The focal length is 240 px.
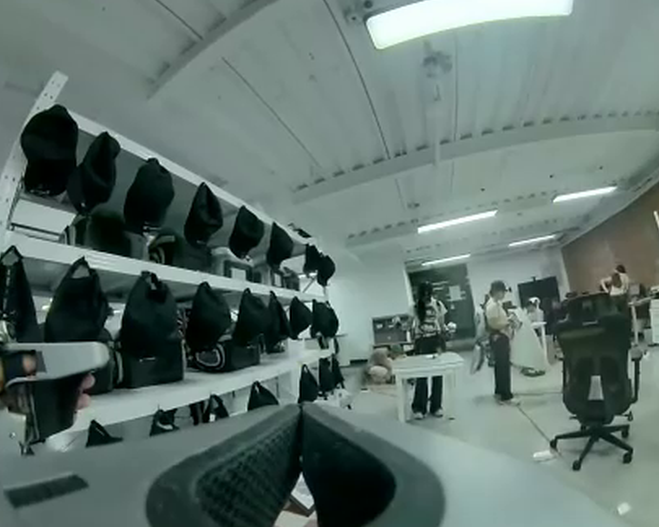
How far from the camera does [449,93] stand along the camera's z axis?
176.5cm

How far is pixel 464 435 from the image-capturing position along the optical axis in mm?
1863

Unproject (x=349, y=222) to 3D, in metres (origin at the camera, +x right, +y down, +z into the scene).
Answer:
(0.324, -0.684, 4.039)

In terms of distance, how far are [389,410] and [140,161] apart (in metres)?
3.403

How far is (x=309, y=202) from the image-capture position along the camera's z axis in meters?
2.945

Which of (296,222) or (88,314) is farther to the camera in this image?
(296,222)

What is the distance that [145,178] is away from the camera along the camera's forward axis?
0.613m

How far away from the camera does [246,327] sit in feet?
3.116

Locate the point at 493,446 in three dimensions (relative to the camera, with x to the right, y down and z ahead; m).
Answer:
(1.430, 1.484, 1.558)

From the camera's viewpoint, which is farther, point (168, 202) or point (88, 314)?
point (168, 202)

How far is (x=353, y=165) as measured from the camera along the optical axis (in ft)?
8.674

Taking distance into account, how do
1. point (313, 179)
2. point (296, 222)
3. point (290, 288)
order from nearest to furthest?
1. point (290, 288)
2. point (313, 179)
3. point (296, 222)

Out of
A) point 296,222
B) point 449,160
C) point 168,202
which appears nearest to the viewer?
point 168,202

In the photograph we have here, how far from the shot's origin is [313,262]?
1728 mm

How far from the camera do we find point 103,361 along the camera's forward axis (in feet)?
0.560

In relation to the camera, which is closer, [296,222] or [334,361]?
[334,361]

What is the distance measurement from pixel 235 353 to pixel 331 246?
135.20 inches

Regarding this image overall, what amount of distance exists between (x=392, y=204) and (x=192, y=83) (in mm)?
2914

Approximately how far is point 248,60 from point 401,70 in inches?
42.11

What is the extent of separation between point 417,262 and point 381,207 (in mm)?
1451

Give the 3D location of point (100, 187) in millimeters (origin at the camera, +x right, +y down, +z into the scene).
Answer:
(-601, -219, 482)

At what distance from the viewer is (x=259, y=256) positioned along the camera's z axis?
1.457 metres

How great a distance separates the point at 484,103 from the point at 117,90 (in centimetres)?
288.6
